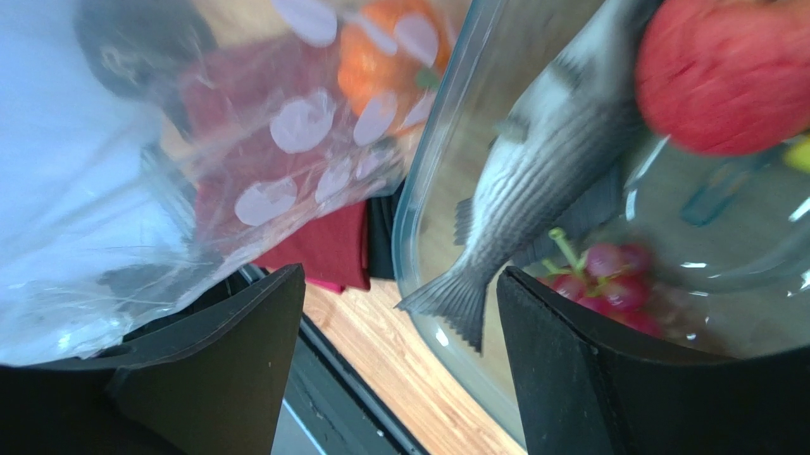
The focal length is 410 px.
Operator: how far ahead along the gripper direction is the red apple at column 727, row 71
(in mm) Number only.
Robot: 49
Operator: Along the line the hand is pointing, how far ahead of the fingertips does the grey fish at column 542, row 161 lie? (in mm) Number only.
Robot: 78
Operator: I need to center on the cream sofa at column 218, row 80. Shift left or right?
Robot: not in view
